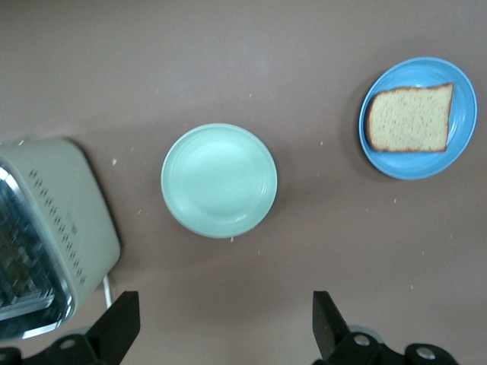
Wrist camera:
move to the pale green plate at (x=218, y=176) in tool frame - 0.039 meters left, then 0.046 meters up, then 0.365 meters forward
